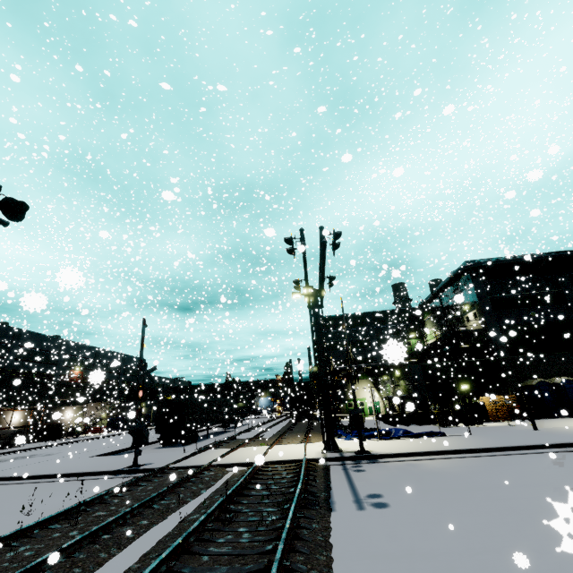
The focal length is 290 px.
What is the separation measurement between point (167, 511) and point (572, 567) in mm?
8996

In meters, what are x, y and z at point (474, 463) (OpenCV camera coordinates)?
(7.41, 6.95, 11.27)

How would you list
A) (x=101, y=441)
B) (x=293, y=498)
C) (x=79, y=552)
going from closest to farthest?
(x=79, y=552), (x=293, y=498), (x=101, y=441)

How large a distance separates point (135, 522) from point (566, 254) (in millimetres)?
38096

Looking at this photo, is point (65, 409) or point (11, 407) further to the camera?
point (65, 409)

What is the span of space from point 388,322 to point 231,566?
4293cm

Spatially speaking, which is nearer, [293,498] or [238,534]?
[238,534]

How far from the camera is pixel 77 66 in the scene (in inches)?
291

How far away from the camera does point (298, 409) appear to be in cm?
4128

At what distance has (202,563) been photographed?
5246 millimetres

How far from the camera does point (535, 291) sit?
28.5 meters

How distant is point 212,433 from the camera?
119 ft

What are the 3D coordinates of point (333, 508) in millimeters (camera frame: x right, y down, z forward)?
(1261, 5946, 7688)

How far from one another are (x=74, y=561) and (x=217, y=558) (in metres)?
2.87

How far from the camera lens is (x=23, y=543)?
6660mm

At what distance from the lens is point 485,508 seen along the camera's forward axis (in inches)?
274

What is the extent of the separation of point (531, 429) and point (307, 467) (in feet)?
48.1

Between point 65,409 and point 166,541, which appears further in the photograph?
point 65,409

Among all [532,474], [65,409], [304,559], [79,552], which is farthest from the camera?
[65,409]

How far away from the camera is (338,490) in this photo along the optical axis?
9.16m

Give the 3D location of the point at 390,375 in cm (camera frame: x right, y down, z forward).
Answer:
(1241, 1060, 3409)

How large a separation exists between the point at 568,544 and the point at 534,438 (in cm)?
1894

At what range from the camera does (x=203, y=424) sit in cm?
2969
